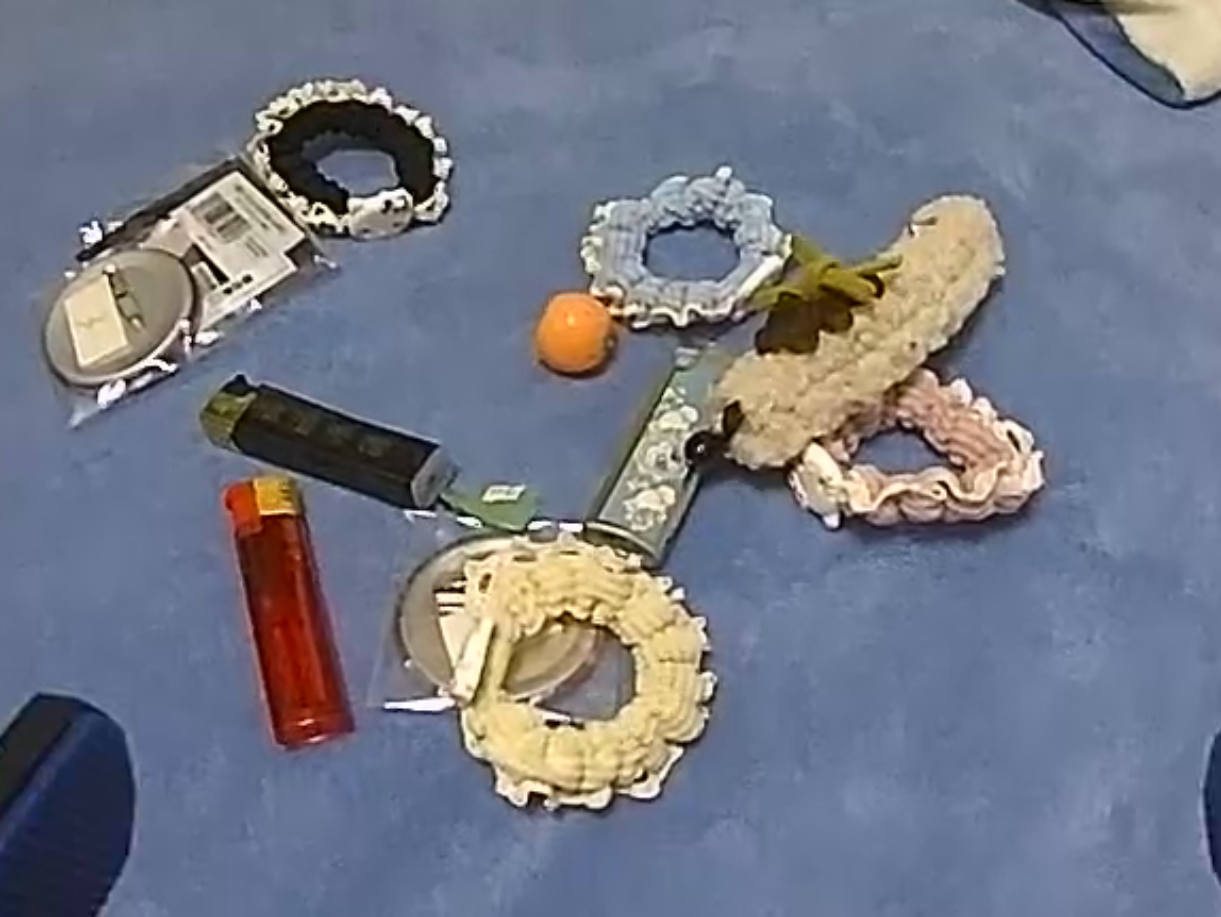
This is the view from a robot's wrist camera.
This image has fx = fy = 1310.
- If a scanner bar swept this photo starting at its right side, which would it pass over later, the red lighter or the cream scrunchie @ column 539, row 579?
- the red lighter
- In standard pixel coordinates, does the orange ball have a larger x-coordinate than the red lighter?
- yes
- Ranked by vertical place in the image, with rank 1 nearest the top edge, which of the red lighter or the orange ball has the lower-numbered rank?
- the orange ball
